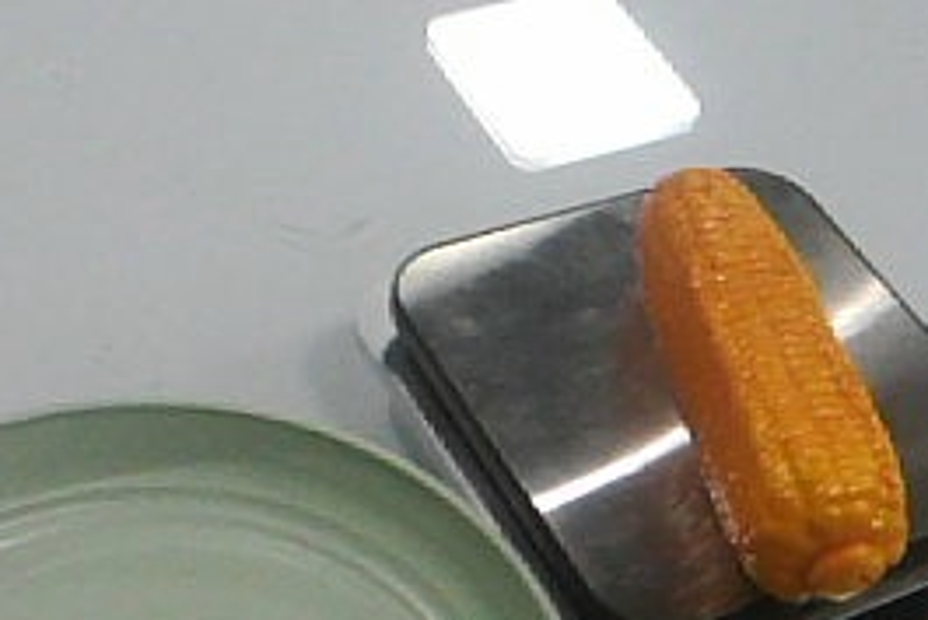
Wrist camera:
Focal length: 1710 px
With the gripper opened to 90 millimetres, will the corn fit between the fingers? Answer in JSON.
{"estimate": true}
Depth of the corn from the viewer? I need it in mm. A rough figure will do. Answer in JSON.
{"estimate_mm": 395}
